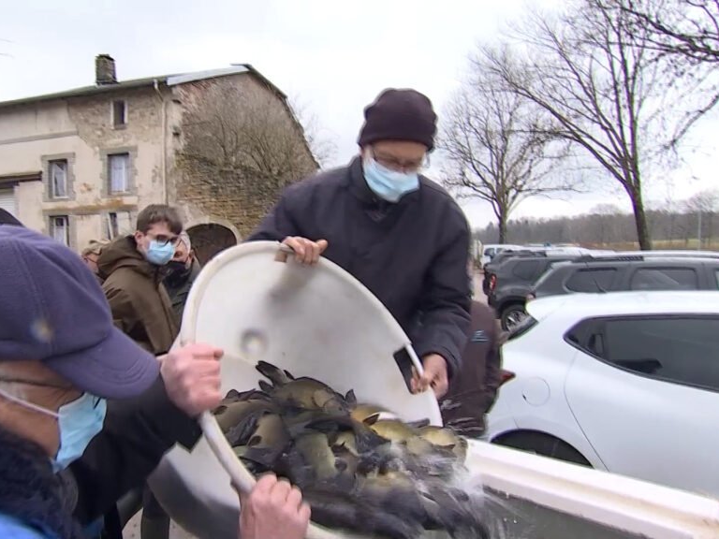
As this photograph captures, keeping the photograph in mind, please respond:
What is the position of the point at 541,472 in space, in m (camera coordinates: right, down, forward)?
(0.62, 0.70, 1.99)

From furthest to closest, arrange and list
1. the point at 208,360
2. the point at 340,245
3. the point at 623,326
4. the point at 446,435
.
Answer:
the point at 623,326
the point at 340,245
the point at 446,435
the point at 208,360

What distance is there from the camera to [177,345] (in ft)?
4.57

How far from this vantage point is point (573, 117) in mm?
19142

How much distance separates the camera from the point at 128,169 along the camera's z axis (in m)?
23.4

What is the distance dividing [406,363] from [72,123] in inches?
1045

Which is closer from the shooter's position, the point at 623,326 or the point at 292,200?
the point at 292,200

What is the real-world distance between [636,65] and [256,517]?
18.1 m

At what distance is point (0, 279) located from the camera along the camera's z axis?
0.82 metres

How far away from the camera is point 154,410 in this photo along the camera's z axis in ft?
4.45

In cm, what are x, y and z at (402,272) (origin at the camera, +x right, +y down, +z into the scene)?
(16, 1, 222)

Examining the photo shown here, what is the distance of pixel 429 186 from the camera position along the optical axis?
230 cm

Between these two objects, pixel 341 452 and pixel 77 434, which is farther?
pixel 341 452

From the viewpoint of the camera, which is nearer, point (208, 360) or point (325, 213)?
point (208, 360)

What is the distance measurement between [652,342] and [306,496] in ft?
10.4

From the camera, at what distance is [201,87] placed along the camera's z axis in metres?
23.6

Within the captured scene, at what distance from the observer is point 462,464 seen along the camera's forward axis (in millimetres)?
1726

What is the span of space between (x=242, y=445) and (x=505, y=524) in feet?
2.87

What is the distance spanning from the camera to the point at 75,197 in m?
24.2

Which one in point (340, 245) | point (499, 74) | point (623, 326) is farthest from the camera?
point (499, 74)

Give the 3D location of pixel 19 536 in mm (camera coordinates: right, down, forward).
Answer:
(-493, 388, 774)

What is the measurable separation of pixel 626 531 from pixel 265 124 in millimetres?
22536

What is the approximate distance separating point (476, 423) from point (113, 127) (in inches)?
942
